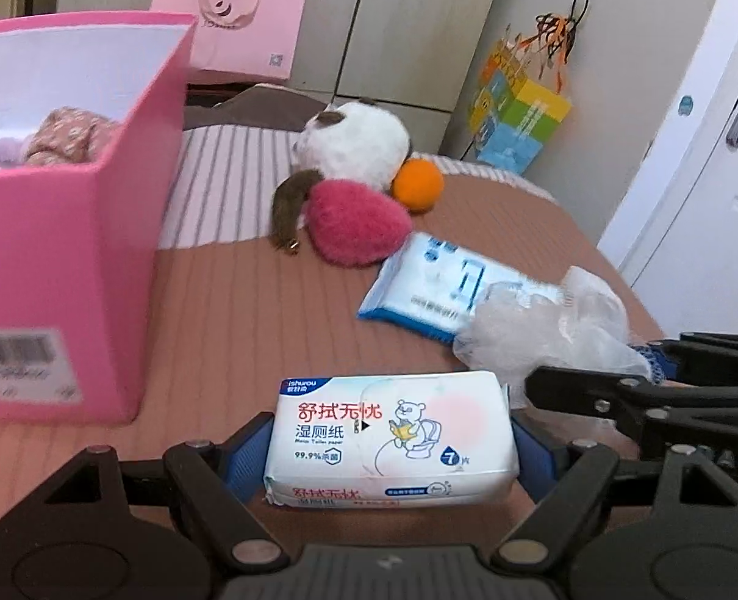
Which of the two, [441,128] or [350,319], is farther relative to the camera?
[441,128]

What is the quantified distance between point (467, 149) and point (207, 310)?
3.641ft

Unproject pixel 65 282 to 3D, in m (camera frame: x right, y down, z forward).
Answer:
(-0.083, -0.005, 0.104)

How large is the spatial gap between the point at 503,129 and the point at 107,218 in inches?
31.51

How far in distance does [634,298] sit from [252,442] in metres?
0.361

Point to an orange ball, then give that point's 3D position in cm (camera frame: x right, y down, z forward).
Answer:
[417, 183], at (3.5, -8.5, 32.5)

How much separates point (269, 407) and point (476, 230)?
0.234 meters

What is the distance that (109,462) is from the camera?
8.3 cm

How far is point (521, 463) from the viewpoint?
0.122 metres

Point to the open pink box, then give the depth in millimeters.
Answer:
(35, 255), 95 millimeters

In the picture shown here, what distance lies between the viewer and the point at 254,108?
50.4cm

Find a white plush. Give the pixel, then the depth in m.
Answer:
(358, 139), 0.289 m

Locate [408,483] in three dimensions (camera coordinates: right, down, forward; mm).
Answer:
(11, 52, 121)

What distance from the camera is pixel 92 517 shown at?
62 millimetres

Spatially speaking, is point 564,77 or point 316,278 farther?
point 564,77

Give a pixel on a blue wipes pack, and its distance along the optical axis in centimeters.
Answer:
(437, 292), 25.0 centimeters

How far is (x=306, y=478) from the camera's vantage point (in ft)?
0.408

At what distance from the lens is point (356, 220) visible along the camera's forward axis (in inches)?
10.09

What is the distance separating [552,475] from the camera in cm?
10.1

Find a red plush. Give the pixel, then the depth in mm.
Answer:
(358, 221), 256 mm

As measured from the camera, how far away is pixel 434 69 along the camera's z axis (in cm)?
106.8

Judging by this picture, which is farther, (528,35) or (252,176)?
(528,35)
